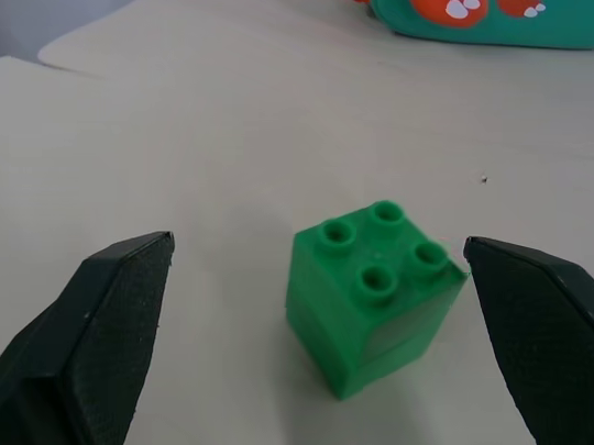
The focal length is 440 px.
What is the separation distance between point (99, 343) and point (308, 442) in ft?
0.21

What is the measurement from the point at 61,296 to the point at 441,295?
0.08 metres

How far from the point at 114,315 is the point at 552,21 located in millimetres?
310

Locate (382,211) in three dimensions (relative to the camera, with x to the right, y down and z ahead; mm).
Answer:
(23, -3, 117)

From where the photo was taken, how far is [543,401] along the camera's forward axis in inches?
2.87

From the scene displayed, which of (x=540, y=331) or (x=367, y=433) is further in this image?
(x=367, y=433)

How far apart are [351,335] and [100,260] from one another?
0.186ft

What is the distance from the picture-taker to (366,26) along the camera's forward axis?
0.29m

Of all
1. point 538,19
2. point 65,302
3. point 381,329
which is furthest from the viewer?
point 538,19

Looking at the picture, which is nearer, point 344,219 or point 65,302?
point 65,302

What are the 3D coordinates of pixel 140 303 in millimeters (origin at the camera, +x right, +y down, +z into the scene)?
(-29, 15, 80)

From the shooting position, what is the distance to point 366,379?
0.11m

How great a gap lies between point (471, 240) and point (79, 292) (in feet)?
0.27

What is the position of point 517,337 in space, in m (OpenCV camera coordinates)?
(0.042, 0.022, 0.082)

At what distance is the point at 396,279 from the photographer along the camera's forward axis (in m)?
0.10

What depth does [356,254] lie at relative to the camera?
11.0 cm

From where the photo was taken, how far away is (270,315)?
12.8 centimetres

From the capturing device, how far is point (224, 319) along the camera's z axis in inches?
4.92

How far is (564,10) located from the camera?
26.5 centimetres

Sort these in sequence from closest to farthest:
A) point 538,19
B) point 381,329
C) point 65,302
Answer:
point 65,302 < point 381,329 < point 538,19

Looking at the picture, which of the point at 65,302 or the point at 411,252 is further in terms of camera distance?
the point at 411,252

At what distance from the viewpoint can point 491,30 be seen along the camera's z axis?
0.28 meters
